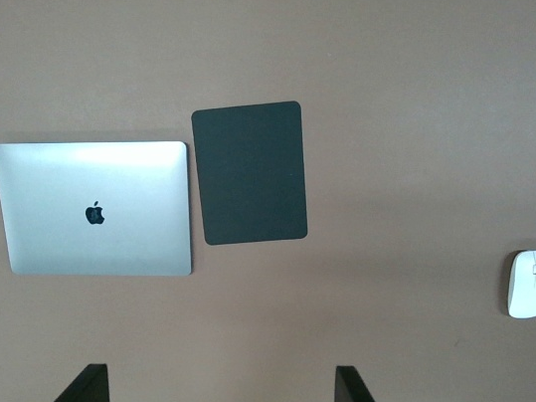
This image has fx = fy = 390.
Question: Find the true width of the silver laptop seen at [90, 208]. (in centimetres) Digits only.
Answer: 20.9

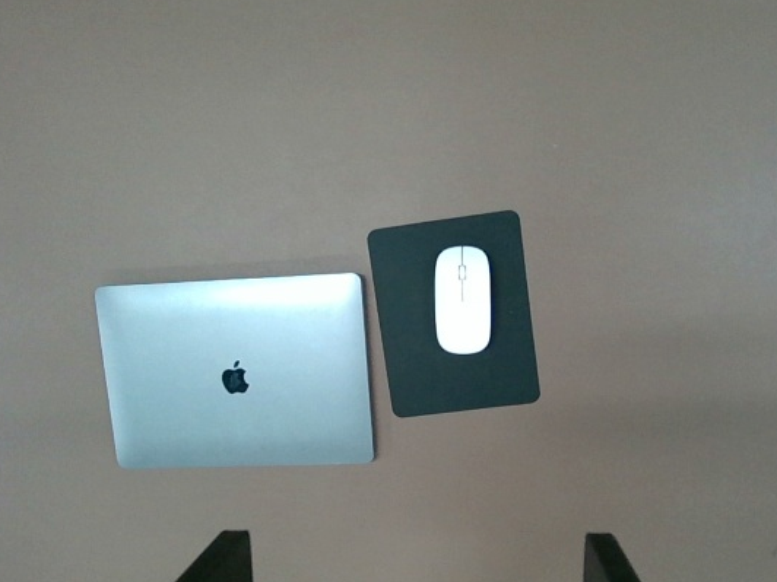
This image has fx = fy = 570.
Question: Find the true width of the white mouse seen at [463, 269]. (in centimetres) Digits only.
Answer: 5.7

